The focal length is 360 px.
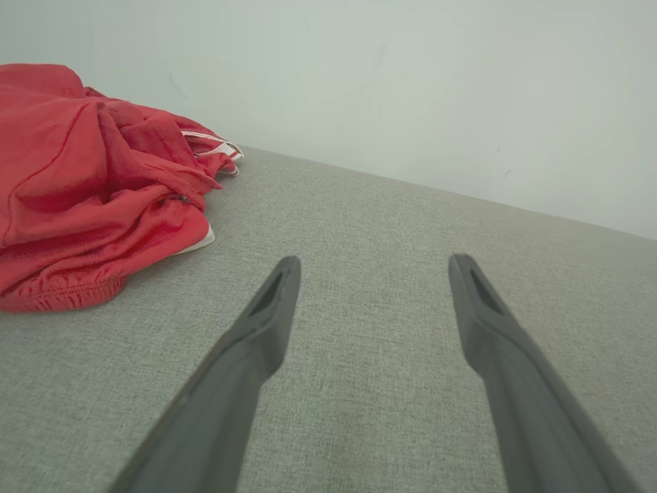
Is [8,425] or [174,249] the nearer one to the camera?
[8,425]

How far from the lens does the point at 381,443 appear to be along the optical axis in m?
0.187

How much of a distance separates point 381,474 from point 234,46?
62.7 centimetres

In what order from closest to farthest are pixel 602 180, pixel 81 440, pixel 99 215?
pixel 81 440 → pixel 99 215 → pixel 602 180

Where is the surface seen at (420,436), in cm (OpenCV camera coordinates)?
(5.1, 10.5, 19.1)

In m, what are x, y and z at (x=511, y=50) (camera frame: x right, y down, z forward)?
(0.284, -0.306, 0.531)

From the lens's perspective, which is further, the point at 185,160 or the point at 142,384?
the point at 185,160

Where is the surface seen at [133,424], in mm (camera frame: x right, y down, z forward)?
(-96, 89, 184)

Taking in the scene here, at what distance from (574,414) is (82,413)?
217 millimetres

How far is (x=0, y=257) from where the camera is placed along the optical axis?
0.208m

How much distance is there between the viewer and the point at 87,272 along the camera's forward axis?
0.736ft

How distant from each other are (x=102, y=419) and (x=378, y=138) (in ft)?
1.835

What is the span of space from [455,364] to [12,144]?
0.967 ft

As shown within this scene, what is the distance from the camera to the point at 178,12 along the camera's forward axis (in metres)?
0.581

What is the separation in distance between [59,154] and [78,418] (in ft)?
0.485

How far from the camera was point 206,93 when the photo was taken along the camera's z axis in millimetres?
636

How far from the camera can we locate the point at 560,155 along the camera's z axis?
0.593 meters

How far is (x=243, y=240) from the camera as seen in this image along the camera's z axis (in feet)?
0.999

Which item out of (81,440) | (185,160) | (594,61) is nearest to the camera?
(81,440)

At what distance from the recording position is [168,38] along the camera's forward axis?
1.977 feet

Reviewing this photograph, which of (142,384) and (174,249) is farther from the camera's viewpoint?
(174,249)

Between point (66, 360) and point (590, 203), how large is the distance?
2.543 ft

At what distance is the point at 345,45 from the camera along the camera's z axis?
1.863 feet
